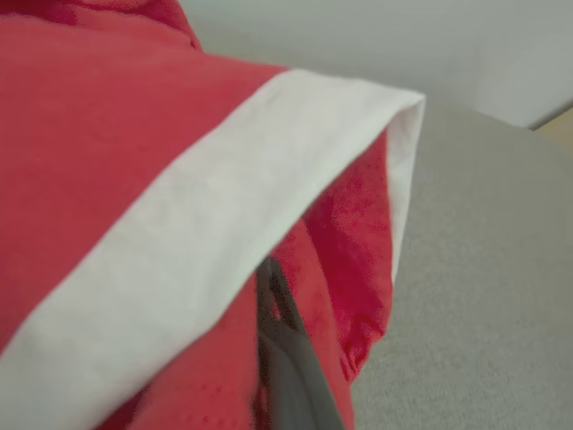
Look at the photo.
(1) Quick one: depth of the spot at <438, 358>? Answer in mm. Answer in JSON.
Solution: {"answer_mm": 204}
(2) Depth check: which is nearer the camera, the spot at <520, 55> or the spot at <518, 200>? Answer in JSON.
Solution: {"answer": "spot at <518, 200>"}
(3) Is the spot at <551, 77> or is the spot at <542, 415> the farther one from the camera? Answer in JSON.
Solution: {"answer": "spot at <551, 77>"}
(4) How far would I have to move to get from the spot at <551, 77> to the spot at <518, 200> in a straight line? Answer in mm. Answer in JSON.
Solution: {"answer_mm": 570}
